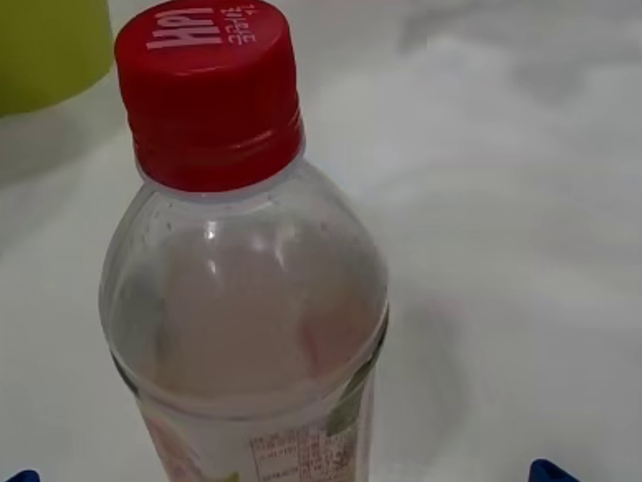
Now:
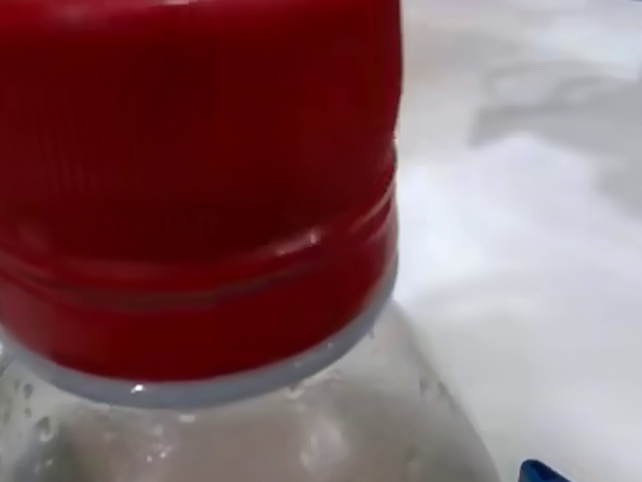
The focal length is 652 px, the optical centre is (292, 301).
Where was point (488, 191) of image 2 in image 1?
[415, 90]
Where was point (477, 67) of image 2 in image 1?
out of view
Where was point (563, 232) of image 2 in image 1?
[476, 119]
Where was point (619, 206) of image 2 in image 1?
[523, 92]
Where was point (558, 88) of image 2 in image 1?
out of view
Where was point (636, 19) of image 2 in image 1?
out of view
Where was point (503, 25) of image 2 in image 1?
out of view
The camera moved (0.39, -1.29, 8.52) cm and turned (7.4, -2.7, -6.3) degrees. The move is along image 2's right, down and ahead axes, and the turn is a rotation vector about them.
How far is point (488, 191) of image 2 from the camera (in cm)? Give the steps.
In image 1: (415, 90)
Lens distortion: small
Without the rotation = (415, 90) rotated by (-7.4, 2.7, 6.3) degrees = (460, 194)
Shift in x = 460 - 488 = -28 px
Pixels from centre = 460 - 292 = 168 px
Depth = (focal length × move right - pixels from centre × move ahead) / shift = (652 × 0.39 - 168 × 8.52) / (-28) = (254.28 - 1431.36) / (-28) = -1177.08 / (-28) = 42.0 cm
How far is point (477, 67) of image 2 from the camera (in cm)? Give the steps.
In image 1: out of view, so can't triangulate
Estimated depth ≈ 57.8 cm
